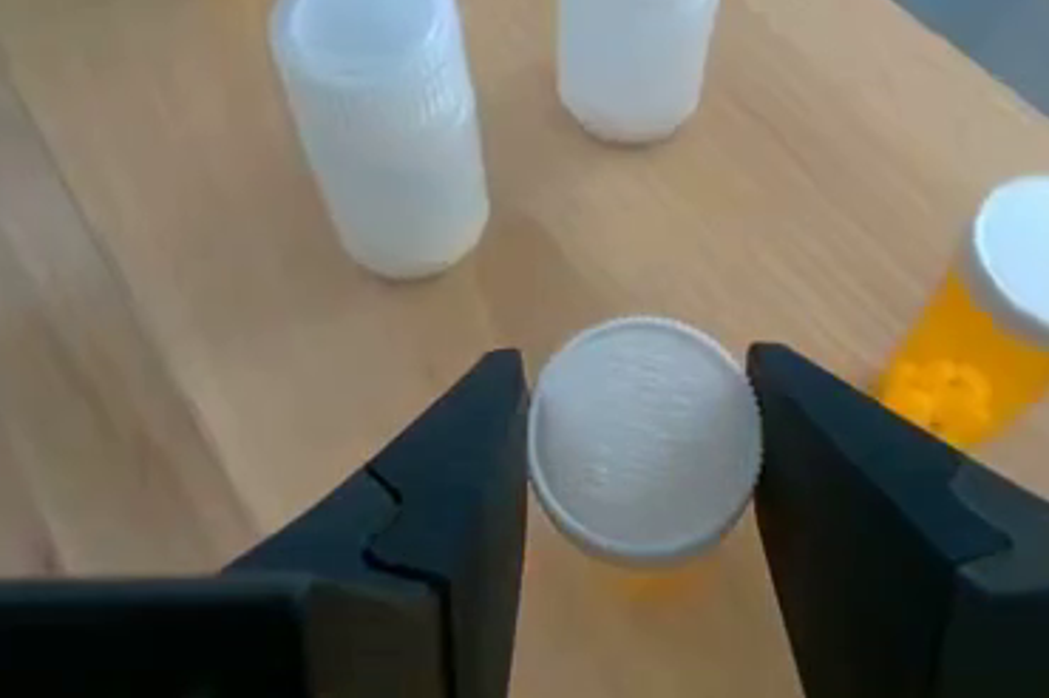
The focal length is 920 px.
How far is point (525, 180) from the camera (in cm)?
20.9
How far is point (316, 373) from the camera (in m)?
0.184
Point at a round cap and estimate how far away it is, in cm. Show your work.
Pixel: (642, 429)
Edge pixels: (644, 319), (644, 566)
Span in the image = 566 − 319 = 247 px
Real span ≈ 2.6 cm
Depth = focal length × real span ÷ span in the image = 920 × 2.6 ÷ 247 = 9.7 cm
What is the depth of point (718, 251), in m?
0.200
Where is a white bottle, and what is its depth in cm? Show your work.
Pixel: (364, 29)
Edge pixels: (297, 133), (473, 99)
Span in the image = √((473 − 297)² + (133 − 99)²) = 179 px
Real span ≈ 3.2 cm
Depth = focal length × real span ÷ span in the image = 920 × 3.2 ÷ 179 = 16.4 cm
